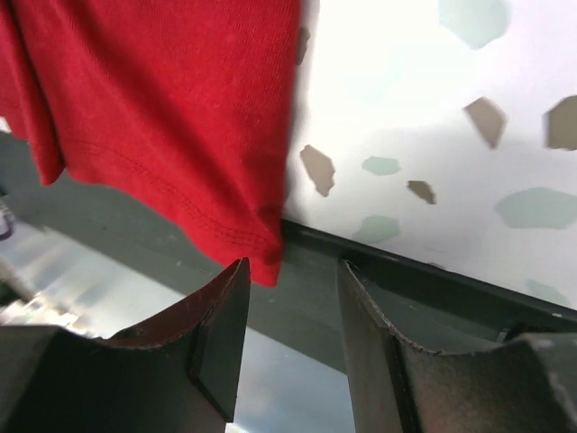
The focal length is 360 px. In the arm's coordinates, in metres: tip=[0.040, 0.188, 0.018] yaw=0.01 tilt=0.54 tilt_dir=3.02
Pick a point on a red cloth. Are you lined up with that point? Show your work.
Red cloth: pixel (153, 98)
Spot straight below the gripper: (303, 250)
Error right in the picture ≈ -0.058 m
Error up in the picture ≈ 0.060 m
Picture right, in the arm's axes = (cos(yaw), sin(yaw)) = (cos(0.01), sin(0.01)) = (1.000, 0.010)
Picture up, in the arm's axes = (-sin(yaw), cos(yaw)) = (-0.010, 1.000)
Move = error right * picture right + error up * picture up = -0.058 * (1.000, 0.010) + 0.060 * (-0.010, 1.000) = (-0.059, 0.059) m
New position = tip + move = (0.040, 0.188) + (-0.059, 0.059) = (-0.019, 0.247) m
Length of the move = sqrt((-0.059)^2 + 0.059^2) = 0.083 m
Lined up (within 0.02 m)? 0.083 >= 0.02, so no
